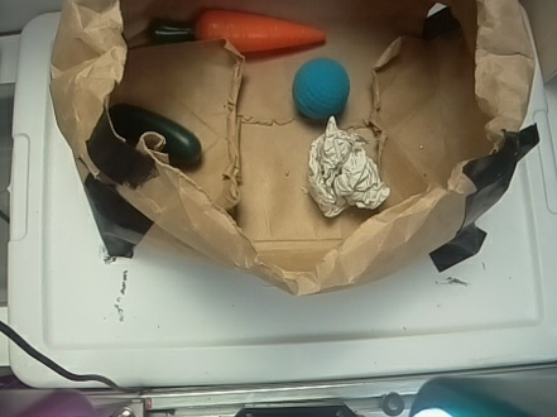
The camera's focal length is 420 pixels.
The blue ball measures 0.038 meters across.
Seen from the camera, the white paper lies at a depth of 0.267 meters.
